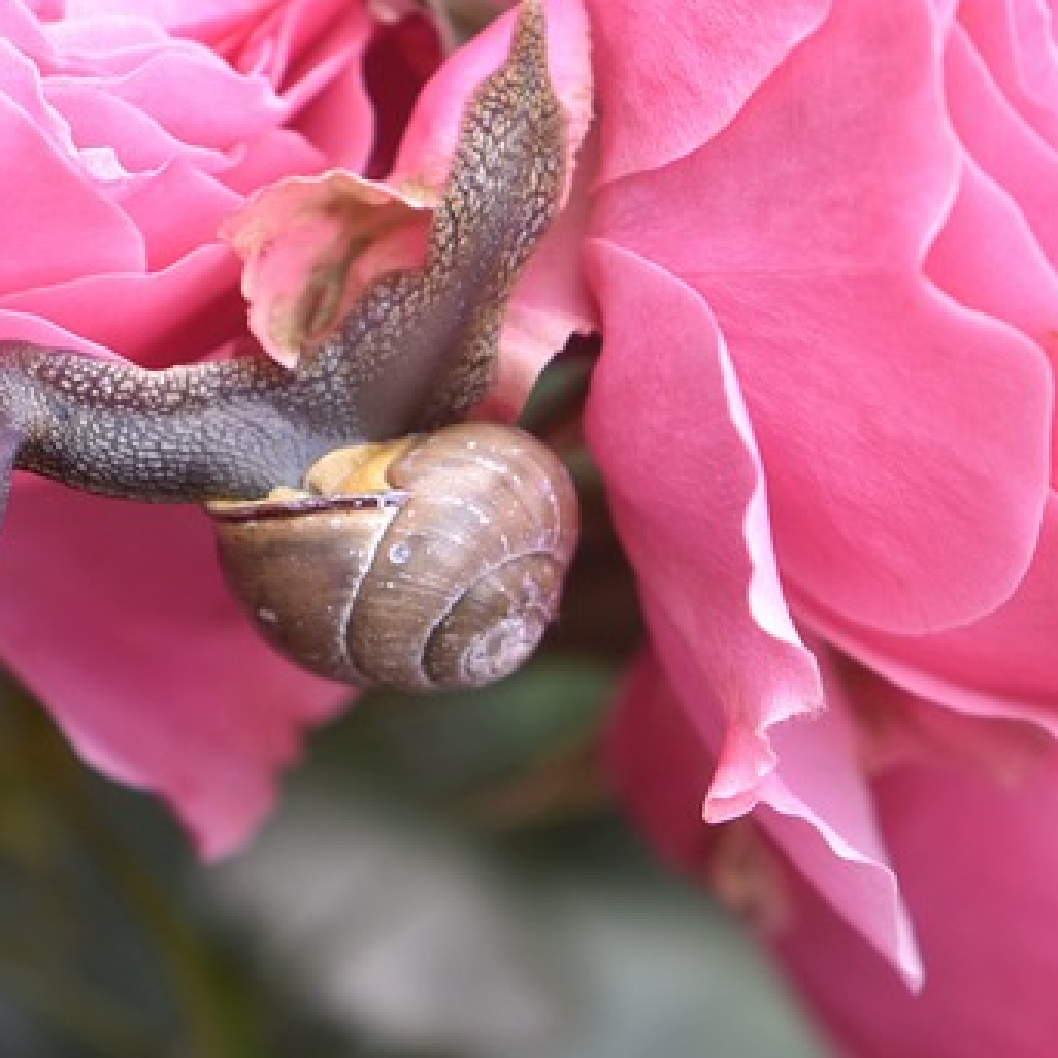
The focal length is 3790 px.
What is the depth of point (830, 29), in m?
0.208
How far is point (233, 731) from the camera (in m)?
0.245
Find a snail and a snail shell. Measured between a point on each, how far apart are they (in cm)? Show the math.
Snail: pixel (335, 434), depth ~ 22.3 cm
Snail shell: pixel (409, 558), depth ~ 21.3 cm
Offset in the image plane ~ 0.8 cm
Depth offset = 22.3 - 21.3 = 1.0 cm
Straight-line distance = sqrt(offset in the image plane**2 + depth offset**2) = sqrt(0.8**2 + 1.0**2) = 1.3 cm
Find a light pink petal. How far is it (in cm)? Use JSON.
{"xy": [855, 313], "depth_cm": 21.0}
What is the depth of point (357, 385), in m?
0.221
